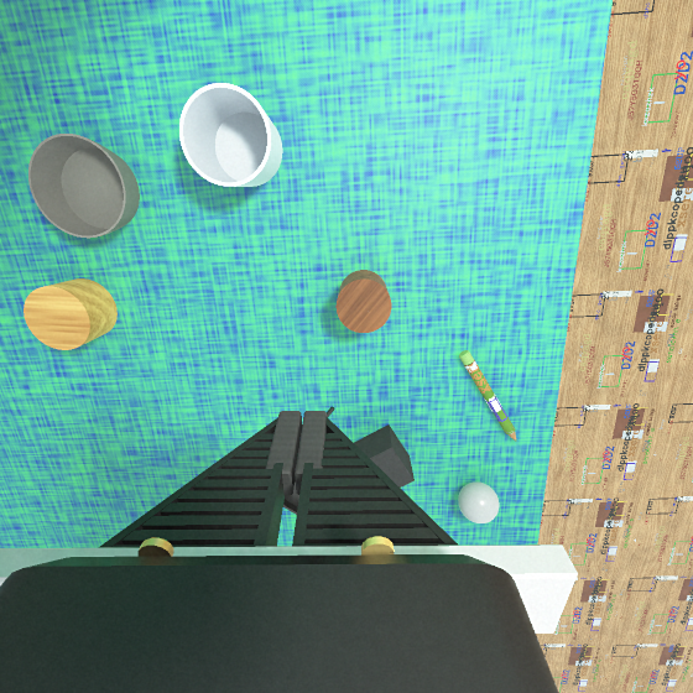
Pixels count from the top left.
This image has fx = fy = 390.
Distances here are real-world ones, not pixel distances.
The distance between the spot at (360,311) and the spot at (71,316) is 9 in.
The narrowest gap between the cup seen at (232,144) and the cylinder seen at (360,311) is 4 in.
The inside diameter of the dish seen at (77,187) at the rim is 3 in.
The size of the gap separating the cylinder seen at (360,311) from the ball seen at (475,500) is 8 in.
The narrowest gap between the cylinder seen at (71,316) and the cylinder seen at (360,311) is 8 in.
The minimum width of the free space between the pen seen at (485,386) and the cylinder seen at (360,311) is 3 in.
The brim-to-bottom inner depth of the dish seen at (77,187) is 1 in.
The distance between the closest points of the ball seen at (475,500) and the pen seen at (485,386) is 2 in.
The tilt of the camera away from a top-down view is 19°.
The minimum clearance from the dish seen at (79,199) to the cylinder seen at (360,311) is 7 in.
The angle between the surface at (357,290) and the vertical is 90°.
